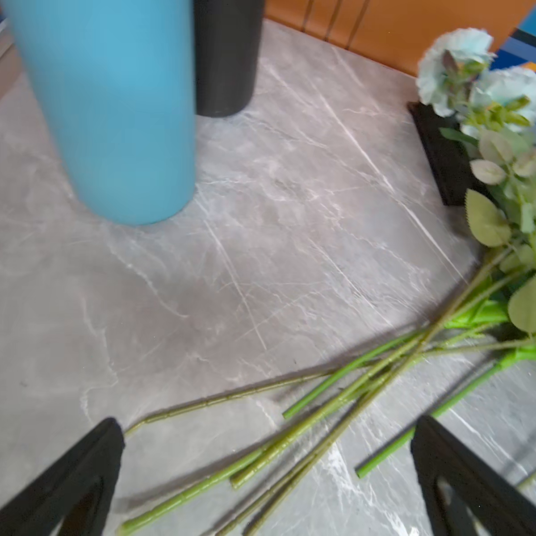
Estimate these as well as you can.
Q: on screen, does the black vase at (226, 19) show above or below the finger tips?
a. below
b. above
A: b. above
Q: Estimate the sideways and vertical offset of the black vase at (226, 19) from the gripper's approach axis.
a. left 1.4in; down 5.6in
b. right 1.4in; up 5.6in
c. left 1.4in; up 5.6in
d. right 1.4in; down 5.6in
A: c. left 1.4in; up 5.6in
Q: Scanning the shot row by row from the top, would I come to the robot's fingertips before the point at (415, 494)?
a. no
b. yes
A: b. yes
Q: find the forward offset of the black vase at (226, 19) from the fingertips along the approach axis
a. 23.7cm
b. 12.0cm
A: a. 23.7cm
